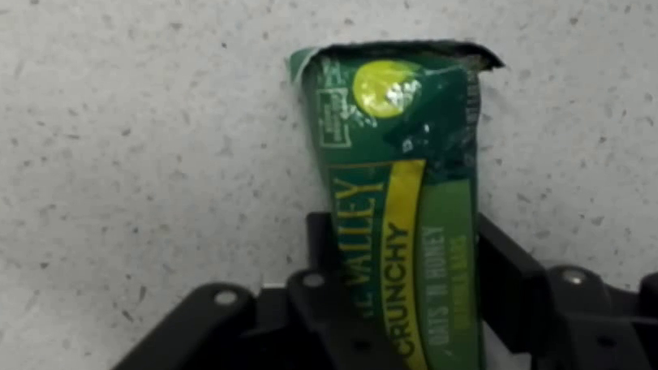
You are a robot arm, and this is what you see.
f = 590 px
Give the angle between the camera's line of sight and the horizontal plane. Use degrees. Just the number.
76

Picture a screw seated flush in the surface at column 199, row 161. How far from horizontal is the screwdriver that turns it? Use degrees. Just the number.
90

